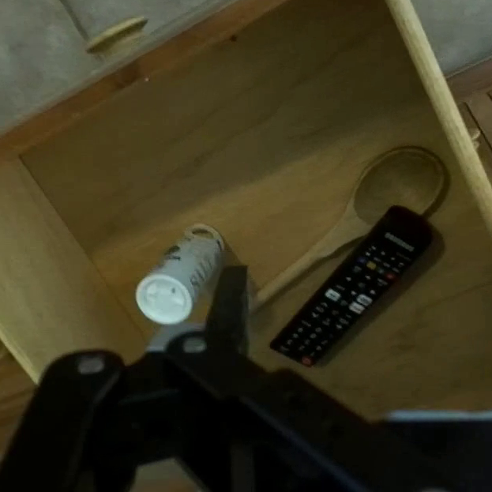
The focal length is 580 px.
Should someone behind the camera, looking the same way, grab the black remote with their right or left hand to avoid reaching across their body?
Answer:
Right.
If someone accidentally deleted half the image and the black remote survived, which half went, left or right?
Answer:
Left.
